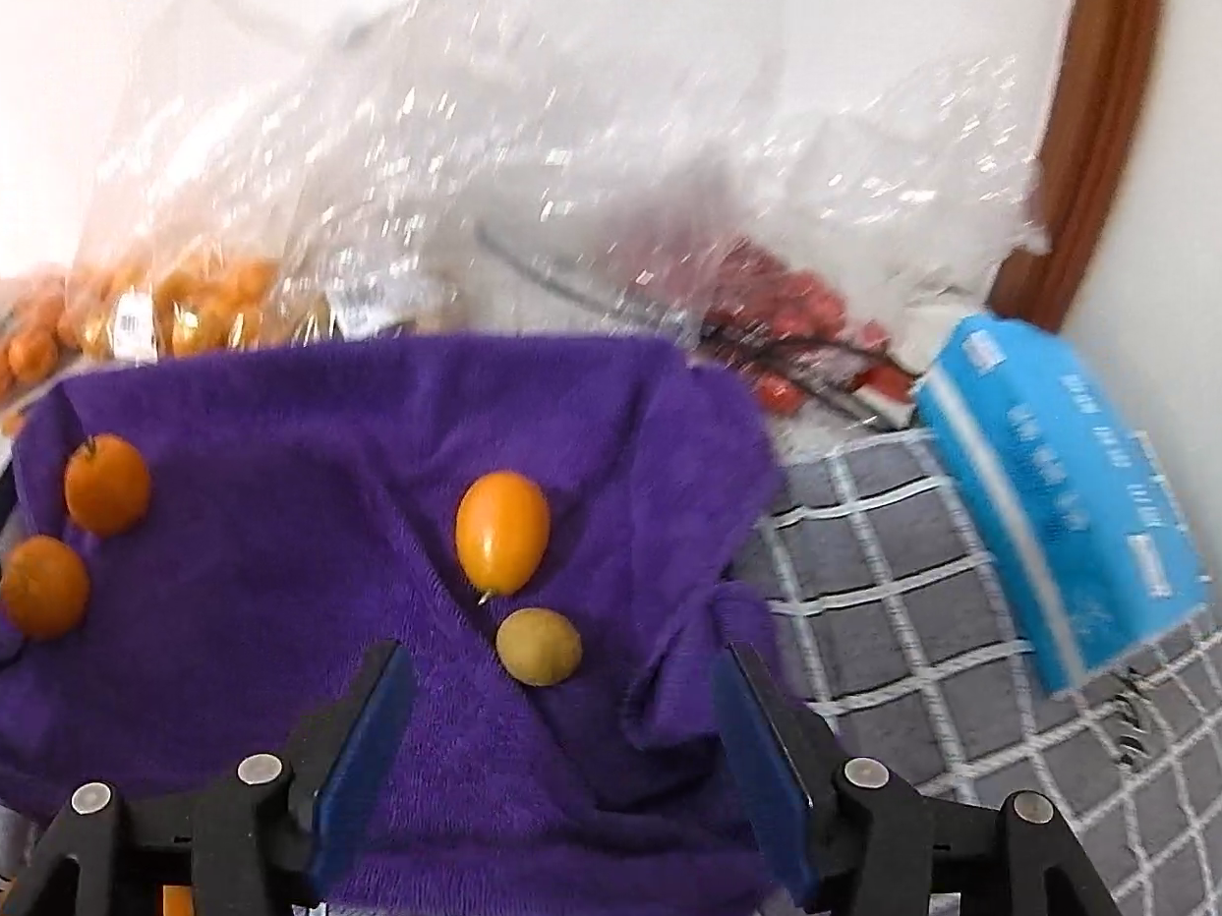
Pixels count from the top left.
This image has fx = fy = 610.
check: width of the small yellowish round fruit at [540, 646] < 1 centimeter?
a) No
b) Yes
a
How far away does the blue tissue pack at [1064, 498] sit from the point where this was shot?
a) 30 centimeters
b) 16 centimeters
b
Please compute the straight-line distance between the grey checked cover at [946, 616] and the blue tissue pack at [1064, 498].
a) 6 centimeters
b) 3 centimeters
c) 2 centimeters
a
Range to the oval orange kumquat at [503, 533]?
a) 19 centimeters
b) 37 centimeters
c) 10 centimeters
a
